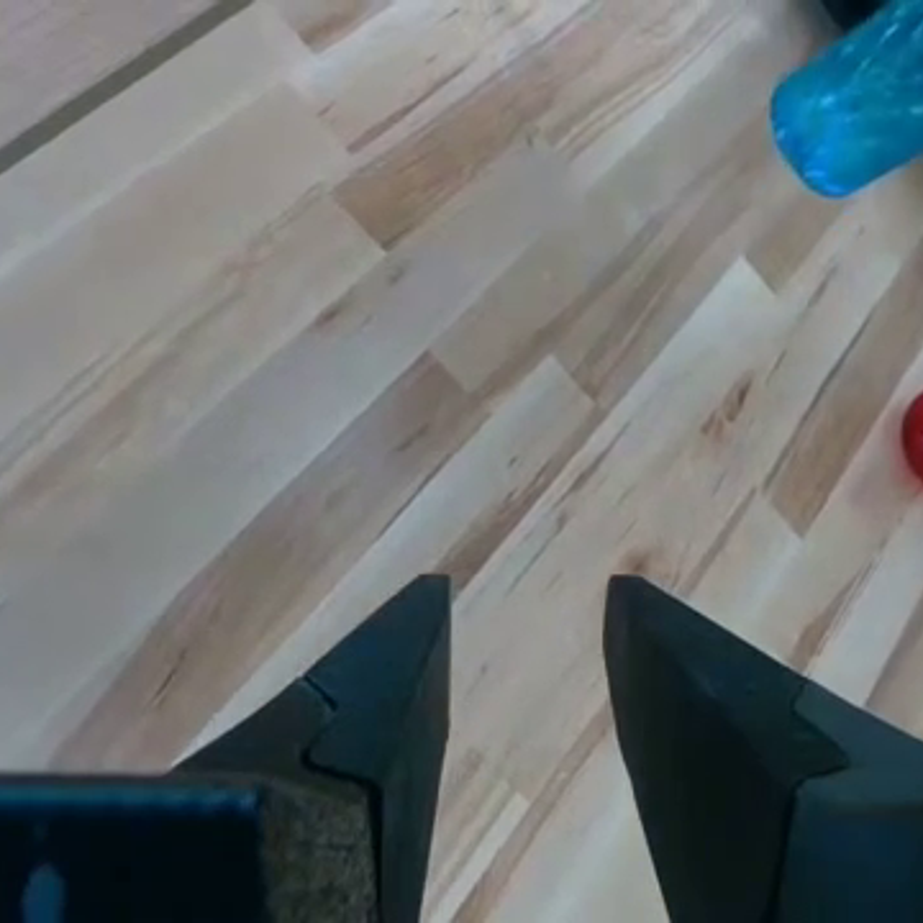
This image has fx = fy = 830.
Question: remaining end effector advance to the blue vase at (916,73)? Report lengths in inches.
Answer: 11.5 inches

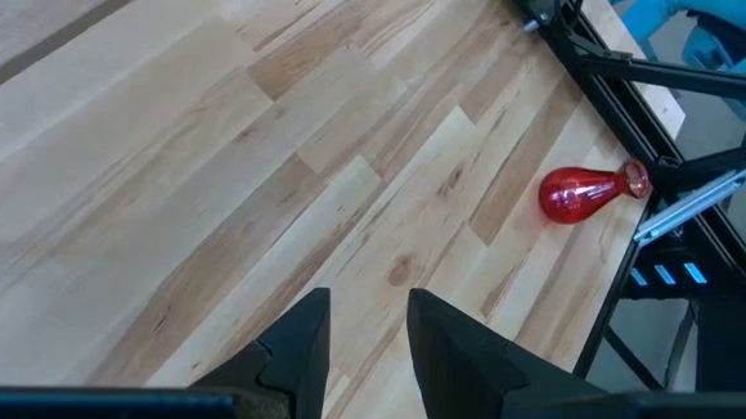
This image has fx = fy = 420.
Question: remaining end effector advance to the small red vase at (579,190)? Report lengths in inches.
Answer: 14.2 inches

